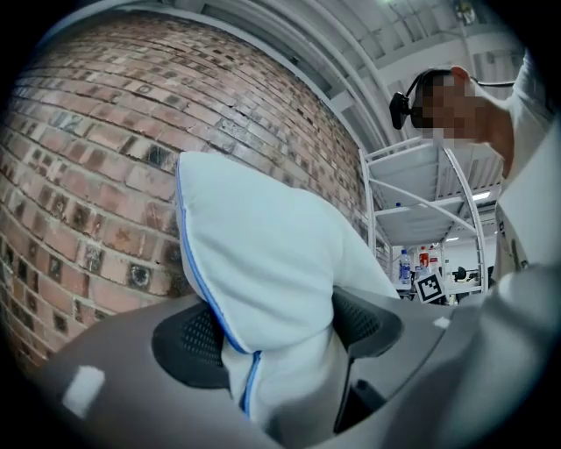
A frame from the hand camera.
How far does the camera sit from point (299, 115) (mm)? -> about 565mm
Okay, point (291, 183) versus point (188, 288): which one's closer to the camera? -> point (188, 288)
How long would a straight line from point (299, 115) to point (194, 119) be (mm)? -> about 527mm
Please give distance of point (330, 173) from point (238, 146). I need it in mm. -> about 484mm
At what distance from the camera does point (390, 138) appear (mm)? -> about 1118mm
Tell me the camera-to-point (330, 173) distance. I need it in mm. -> about 634mm
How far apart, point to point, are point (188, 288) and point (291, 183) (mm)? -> about 409mm
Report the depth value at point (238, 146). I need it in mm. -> about 335mm
